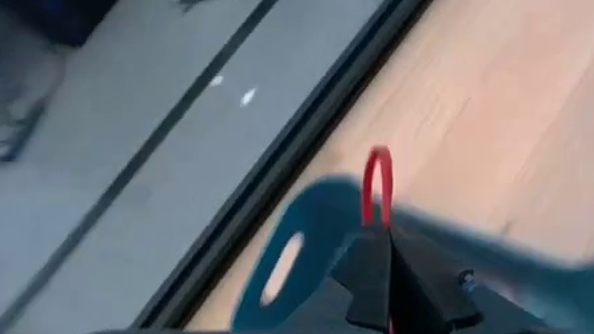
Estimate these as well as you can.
<question>How much distance separates the camera from the darker blue basket at (x=307, y=247)?</question>
<answer>0.23 metres</answer>
<question>How far off is the surface at (x=204, y=127) from whoever took this picture?</question>
<answer>1.55 metres</answer>
<question>Depth to the surface at (x=365, y=297), please.</question>
<answer>0.07 metres</answer>
<question>Find the distance between the surface at (x=258, y=86) and the camera.</question>
<answer>1.52 metres</answer>
<question>How far does the surface at (x=226, y=119) lie from the point of view of this shot?</question>
<answer>1.52 metres</answer>
